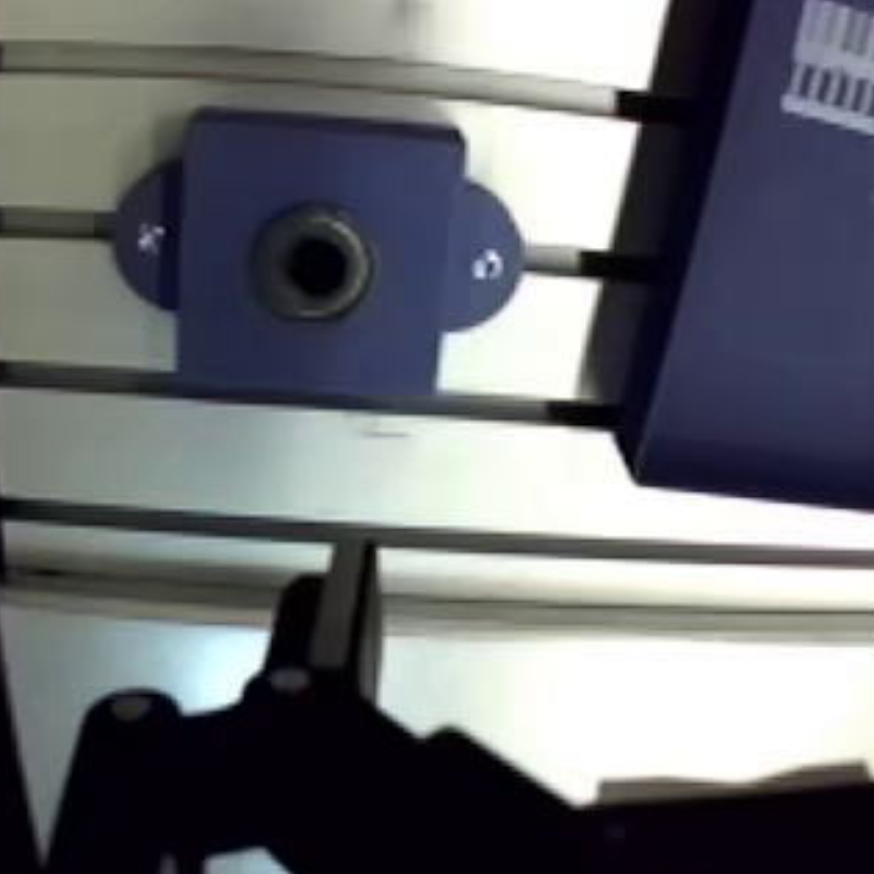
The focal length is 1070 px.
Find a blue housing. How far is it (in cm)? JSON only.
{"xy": [391, 183], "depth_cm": 27.5}
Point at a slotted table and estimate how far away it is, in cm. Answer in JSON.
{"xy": [258, 477], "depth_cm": 33.9}
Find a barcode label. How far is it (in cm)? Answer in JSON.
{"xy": [869, 67], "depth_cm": 28.5}
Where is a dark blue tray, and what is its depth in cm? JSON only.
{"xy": [811, 297], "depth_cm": 32.0}
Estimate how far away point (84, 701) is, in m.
0.360
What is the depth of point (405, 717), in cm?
37.7
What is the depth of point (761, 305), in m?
0.320
